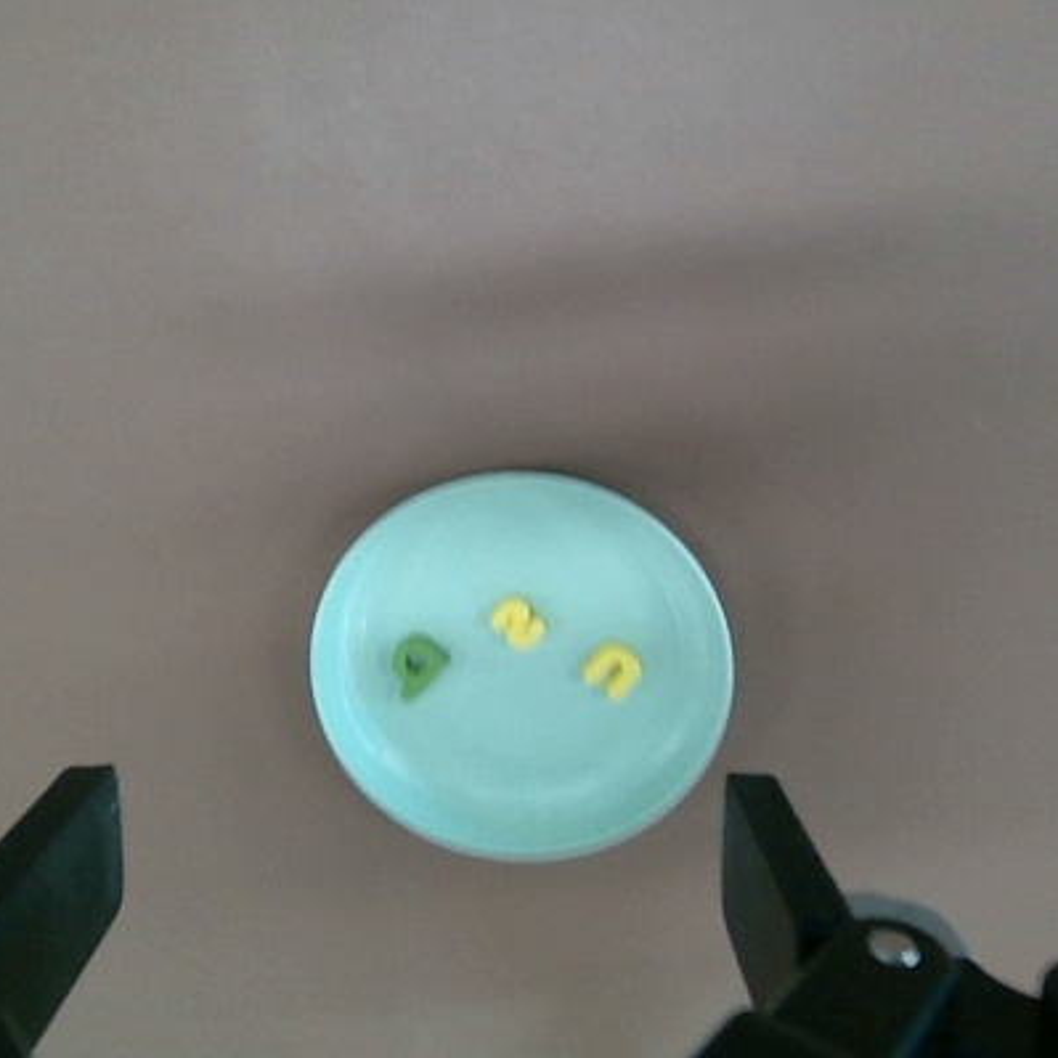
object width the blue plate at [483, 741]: 19.6 cm
